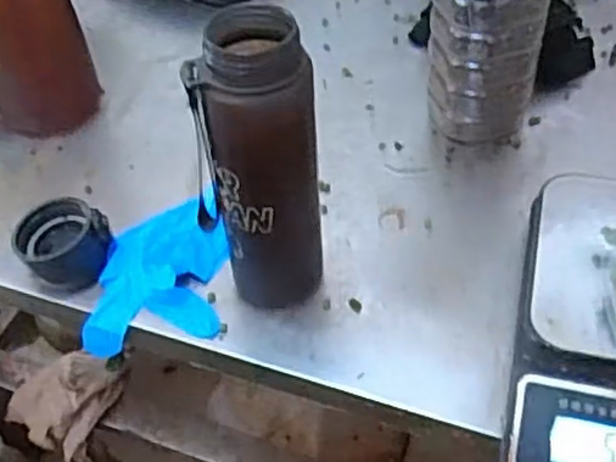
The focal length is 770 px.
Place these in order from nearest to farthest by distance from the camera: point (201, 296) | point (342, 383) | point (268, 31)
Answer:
point (268, 31) < point (342, 383) < point (201, 296)

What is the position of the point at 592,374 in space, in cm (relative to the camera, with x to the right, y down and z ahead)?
(16.0, 8.1, 43.7)

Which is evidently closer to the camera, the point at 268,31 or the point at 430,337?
the point at 268,31

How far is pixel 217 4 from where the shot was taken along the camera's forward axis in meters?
0.79

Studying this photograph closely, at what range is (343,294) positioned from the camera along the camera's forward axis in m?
0.53

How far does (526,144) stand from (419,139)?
8.4cm

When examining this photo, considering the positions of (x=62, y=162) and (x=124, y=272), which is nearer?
(x=124, y=272)

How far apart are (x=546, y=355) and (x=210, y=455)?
14.62 inches

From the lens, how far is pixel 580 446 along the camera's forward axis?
42.6 centimetres

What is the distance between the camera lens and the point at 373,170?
2.008ft

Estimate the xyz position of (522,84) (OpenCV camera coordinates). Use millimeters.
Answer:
(163, -111, 589)

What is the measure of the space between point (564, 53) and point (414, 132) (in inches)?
5.87

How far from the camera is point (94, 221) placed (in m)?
0.54

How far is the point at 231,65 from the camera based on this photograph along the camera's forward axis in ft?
1.33

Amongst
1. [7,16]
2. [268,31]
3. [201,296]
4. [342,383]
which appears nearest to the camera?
[268,31]

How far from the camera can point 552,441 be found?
1.407ft

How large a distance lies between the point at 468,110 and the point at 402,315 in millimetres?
185

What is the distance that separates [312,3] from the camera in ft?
2.57

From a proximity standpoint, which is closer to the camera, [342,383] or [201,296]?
[342,383]

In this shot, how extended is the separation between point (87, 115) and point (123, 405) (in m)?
0.28

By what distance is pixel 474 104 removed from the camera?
1.973 ft

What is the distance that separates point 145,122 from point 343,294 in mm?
265

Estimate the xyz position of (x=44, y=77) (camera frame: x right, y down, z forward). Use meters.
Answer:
(-0.221, -0.128, 0.639)
